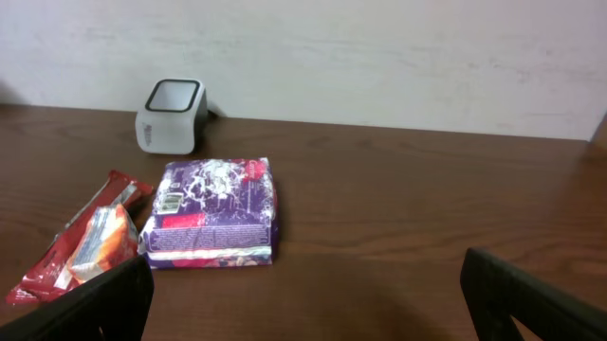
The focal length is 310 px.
the white barcode scanner camera distance (mm):
452
the purple snack pack L/R of the jaws:
left
lateral correction for the white barcode scanner:
left
the purple snack pack depth along approach from the fingertips (mm):
152
